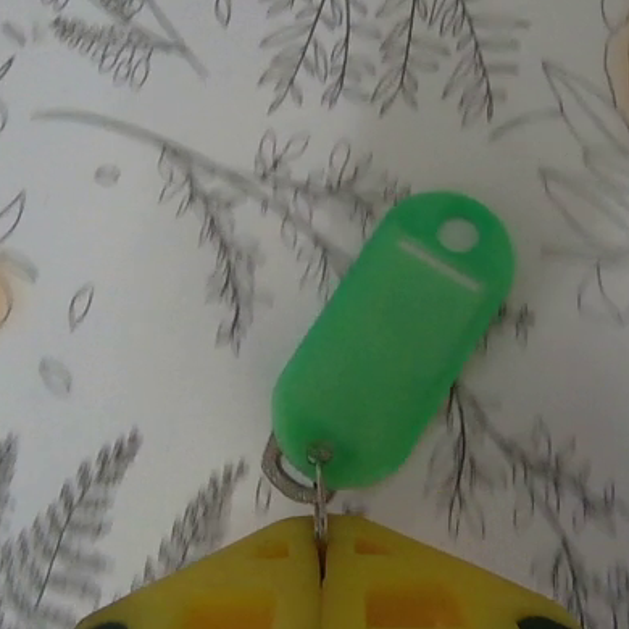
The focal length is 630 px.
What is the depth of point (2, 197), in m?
0.106
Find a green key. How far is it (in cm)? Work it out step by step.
Position in the image: (374, 366)
Endpoints: (304, 475), (482, 205)
Size in pixels = √((482 − 304)² + (475 − 205)²) = 323 px
Real size ≈ 4.8 cm
Depth = focal length × real size ÷ size in pixels = 630 × 4.8 ÷ 323 = 9.4 cm
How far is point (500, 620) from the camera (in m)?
0.063
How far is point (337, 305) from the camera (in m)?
0.094
